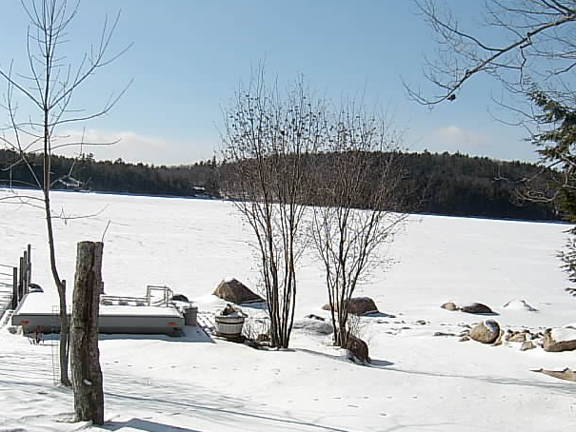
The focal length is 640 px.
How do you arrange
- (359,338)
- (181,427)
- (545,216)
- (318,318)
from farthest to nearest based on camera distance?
1. (545,216)
2. (318,318)
3. (359,338)
4. (181,427)

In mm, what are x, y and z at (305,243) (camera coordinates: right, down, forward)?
(319, 505, 11834)

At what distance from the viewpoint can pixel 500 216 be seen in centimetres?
6652

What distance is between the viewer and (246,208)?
1084 cm

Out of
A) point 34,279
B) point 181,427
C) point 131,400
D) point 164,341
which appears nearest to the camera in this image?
point 181,427

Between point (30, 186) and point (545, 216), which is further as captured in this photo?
point (545, 216)

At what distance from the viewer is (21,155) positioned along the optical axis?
6009 millimetres

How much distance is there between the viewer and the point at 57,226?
32052 millimetres

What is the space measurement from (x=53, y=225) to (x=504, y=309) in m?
22.4

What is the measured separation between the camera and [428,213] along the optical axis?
65.8 metres

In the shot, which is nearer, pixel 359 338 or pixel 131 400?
pixel 131 400

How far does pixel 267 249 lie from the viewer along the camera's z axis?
11185 millimetres

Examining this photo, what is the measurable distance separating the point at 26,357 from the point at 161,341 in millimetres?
2218

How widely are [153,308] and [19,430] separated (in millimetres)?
6642

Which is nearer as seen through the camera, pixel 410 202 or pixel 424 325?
pixel 410 202

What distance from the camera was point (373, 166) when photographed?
1144 cm

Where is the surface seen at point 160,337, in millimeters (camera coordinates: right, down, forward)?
(-2063, 1963, 10279)

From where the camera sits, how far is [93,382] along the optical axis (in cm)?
466

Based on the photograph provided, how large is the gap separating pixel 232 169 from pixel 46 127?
5.13 m

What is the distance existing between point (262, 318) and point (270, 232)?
4.39 m

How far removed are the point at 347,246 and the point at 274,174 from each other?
225cm

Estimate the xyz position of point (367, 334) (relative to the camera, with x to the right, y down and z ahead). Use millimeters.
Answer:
(1761, 2641, 14161)

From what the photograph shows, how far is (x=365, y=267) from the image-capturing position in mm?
12231
